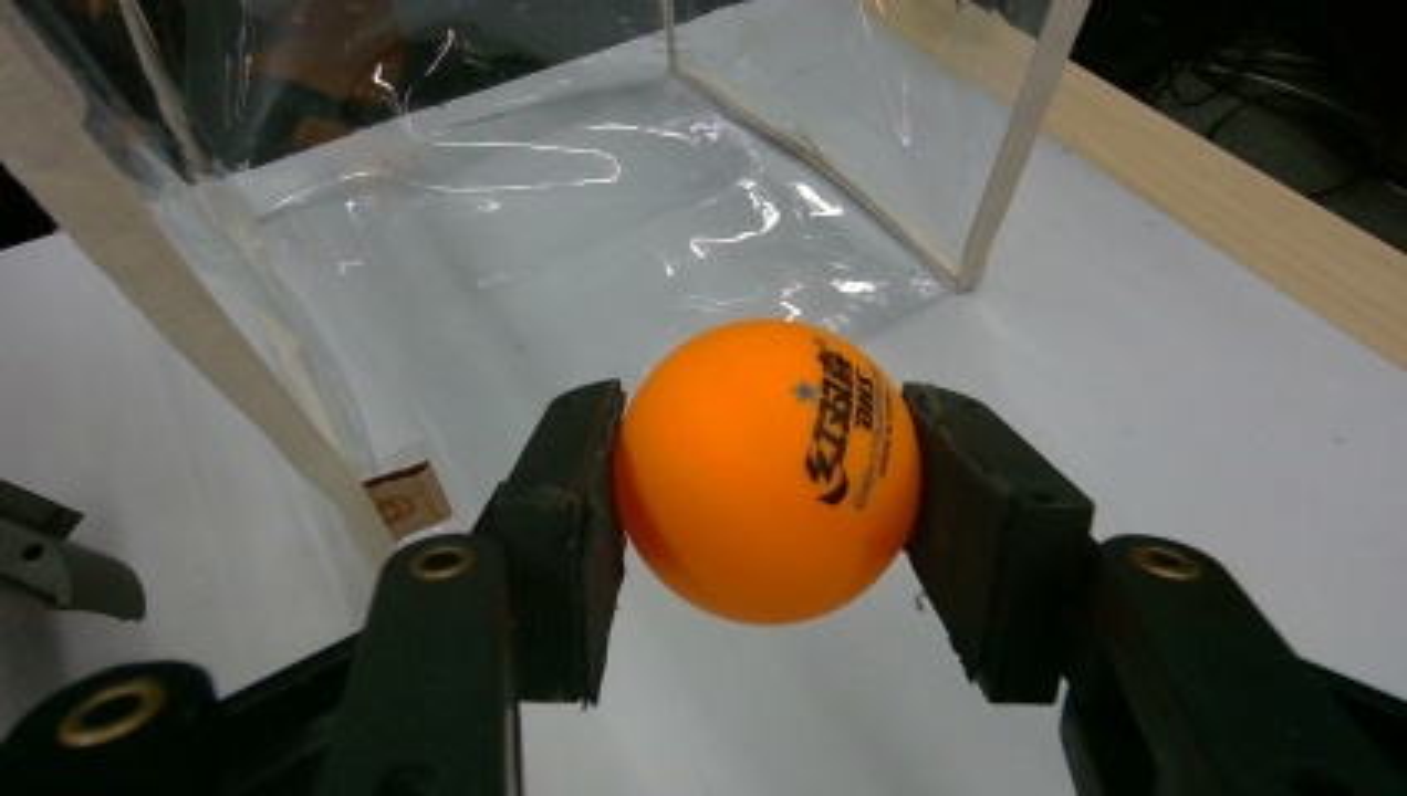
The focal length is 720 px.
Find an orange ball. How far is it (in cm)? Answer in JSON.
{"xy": [768, 475], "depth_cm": 6.6}
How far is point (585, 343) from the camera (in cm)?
28.2
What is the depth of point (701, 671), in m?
0.212
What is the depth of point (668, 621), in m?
0.220
